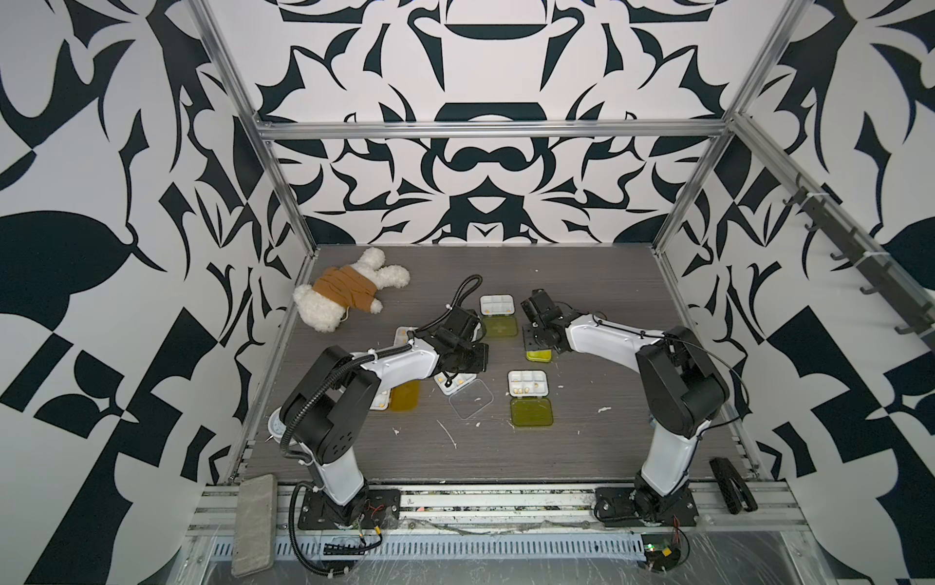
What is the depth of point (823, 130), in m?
0.713
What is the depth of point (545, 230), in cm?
124.0
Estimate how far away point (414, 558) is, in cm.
70.2
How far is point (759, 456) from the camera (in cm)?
86.5
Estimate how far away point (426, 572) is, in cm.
68.9
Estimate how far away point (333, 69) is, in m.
0.846
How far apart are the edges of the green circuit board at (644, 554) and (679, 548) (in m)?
0.068
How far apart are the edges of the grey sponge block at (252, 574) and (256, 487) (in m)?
0.143
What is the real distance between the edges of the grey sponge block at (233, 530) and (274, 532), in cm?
8.0
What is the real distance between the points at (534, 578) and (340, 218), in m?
1.058
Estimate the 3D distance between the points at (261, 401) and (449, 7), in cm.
100.3
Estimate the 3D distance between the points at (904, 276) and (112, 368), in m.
1.236
